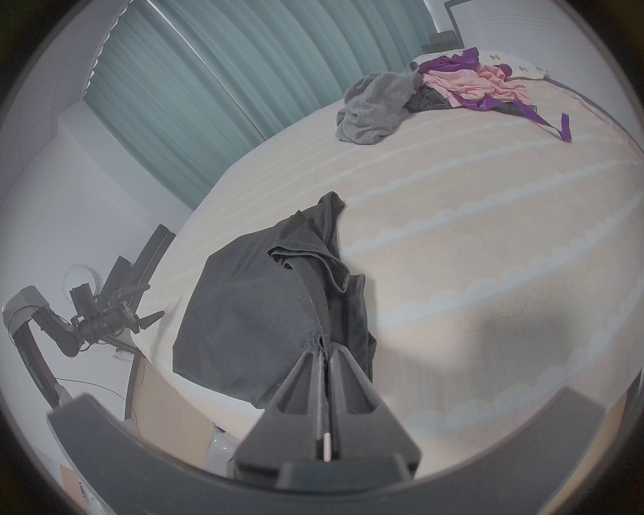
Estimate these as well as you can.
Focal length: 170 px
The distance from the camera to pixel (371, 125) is 254 mm.
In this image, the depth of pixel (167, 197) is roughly 1797 mm.
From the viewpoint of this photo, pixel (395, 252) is 150 mm away.
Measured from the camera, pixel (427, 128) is 234 mm away.
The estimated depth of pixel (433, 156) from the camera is 190 mm.
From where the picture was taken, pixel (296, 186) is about 323 mm away.
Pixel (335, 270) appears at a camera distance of 137 mm.
